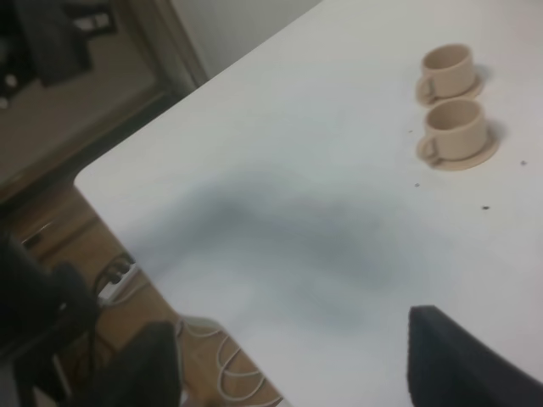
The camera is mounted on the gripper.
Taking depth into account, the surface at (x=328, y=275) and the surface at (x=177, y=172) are 32.1 centimetres apart.
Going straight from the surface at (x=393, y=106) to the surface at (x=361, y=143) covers 7.5 centimetres.
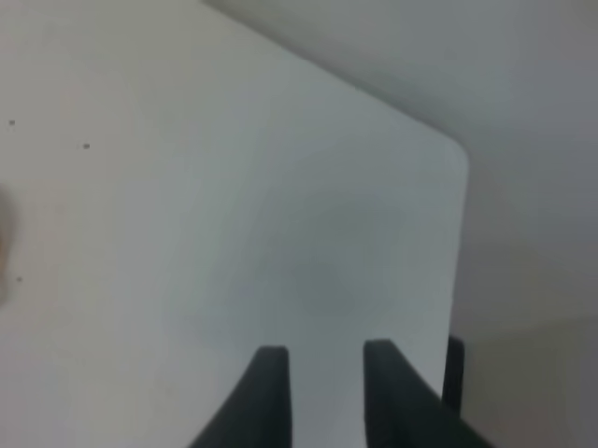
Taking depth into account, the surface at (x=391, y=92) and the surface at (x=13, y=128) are 39.2 centimetres apart.
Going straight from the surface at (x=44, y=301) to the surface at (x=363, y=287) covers 29.1 centimetres.
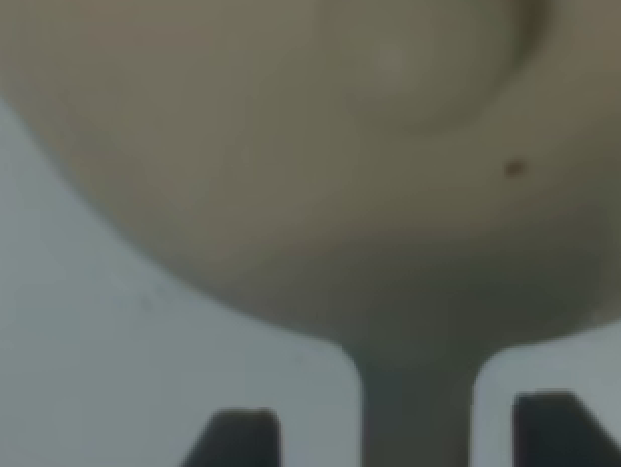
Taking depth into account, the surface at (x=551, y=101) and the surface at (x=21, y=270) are 8.1 centimetres apart.
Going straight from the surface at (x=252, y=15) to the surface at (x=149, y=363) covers 6.2 centimetres.
